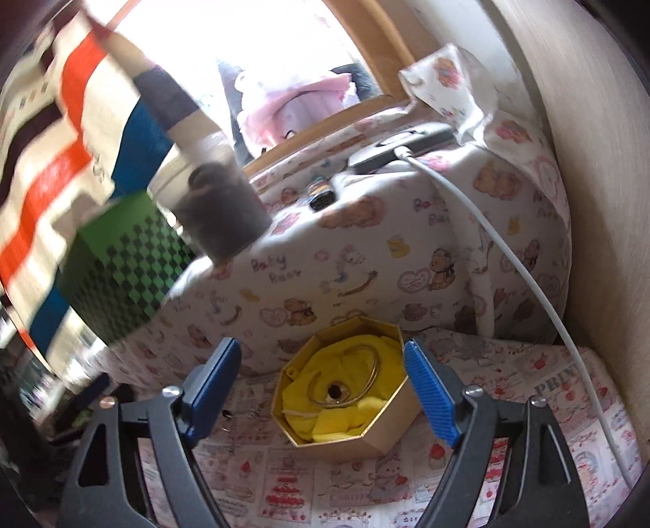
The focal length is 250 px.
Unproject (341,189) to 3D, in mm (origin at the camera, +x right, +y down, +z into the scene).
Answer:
(14, -67, 189)

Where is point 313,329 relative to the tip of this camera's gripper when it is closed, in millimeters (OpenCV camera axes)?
(-11, 17, 111)

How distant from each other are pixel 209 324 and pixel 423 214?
0.23 meters

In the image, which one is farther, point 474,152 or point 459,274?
point 459,274

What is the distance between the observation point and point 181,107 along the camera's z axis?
15.4 centimetres

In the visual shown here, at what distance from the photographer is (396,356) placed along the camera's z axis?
18.8 cm

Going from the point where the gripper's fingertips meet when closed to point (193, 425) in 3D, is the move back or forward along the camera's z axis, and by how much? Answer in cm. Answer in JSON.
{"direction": "back", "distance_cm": 7.2}

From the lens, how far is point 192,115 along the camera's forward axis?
6.54 inches

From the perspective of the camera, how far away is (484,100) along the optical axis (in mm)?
128

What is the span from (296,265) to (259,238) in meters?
0.05

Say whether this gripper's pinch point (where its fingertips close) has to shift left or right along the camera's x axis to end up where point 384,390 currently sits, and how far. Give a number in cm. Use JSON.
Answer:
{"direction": "right", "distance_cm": 4.4}

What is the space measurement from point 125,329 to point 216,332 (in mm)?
135

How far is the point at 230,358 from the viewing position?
0.09 meters

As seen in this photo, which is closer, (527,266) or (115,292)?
(527,266)

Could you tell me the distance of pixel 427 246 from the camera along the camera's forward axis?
0.595ft

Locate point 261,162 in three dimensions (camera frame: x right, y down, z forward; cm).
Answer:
(-8.4, -15.2, 30.7)

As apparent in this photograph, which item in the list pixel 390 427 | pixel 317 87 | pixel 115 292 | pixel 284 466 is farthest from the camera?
pixel 317 87

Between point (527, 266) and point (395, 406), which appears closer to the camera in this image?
point (395, 406)

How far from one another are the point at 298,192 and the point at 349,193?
0.348 feet

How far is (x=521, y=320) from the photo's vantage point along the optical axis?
0.22 meters

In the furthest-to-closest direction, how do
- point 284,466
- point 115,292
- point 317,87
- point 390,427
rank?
1. point 317,87
2. point 115,292
3. point 284,466
4. point 390,427

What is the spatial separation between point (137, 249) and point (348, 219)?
9.64 inches

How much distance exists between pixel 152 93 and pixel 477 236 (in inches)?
11.18

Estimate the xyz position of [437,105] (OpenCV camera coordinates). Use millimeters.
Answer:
(113, -168, 187)

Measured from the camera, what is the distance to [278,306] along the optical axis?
225mm

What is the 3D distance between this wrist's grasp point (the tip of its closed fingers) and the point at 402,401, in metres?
0.07

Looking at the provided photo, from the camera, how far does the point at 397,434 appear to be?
14.2 cm
